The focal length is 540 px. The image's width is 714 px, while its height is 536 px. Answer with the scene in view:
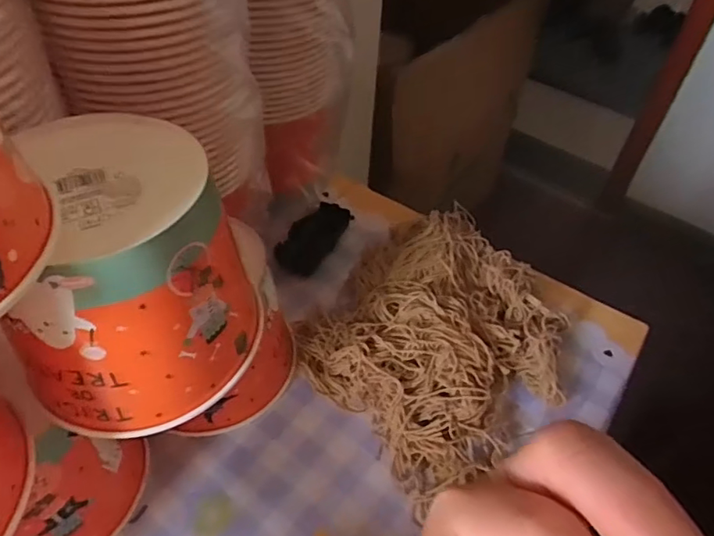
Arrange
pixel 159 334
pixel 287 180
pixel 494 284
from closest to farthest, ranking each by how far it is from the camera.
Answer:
pixel 159 334, pixel 494 284, pixel 287 180

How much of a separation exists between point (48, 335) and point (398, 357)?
11.11 inches

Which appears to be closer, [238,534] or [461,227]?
[238,534]

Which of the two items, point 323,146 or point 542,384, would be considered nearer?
point 542,384

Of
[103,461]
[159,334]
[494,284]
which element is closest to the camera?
[159,334]

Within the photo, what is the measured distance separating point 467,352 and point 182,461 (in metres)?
0.262

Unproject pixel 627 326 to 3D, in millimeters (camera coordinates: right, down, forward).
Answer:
(299, 65, 595)

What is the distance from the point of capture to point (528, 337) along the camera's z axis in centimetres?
51.3

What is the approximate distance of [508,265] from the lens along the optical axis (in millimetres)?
566

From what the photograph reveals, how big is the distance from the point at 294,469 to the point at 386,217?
354 mm

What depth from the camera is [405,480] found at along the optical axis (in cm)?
45.3

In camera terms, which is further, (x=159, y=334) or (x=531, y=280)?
(x=531, y=280)

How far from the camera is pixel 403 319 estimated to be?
0.495 meters

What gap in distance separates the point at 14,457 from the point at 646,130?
162.4 centimetres

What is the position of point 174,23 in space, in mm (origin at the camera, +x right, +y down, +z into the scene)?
(-128, -171, 377)

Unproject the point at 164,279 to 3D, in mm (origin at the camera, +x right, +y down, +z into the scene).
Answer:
(-99, 6, 276)

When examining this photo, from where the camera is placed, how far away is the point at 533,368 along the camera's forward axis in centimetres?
50.7

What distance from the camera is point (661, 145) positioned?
1864mm

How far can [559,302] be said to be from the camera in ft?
1.982

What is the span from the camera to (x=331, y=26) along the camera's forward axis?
57.6 centimetres

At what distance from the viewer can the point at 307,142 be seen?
634 millimetres

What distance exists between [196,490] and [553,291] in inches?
16.75

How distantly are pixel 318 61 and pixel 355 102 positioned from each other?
445mm
